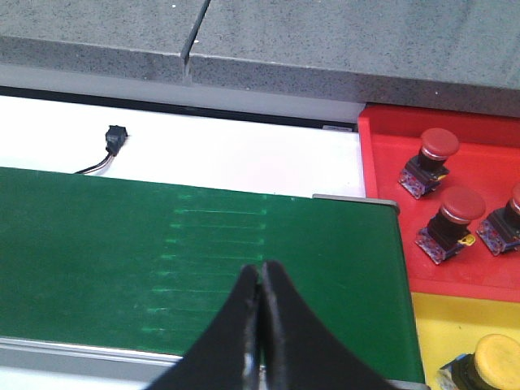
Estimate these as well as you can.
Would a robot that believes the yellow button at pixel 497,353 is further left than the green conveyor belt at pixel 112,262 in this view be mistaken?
Yes.

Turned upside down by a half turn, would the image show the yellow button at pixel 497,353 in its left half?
Yes.

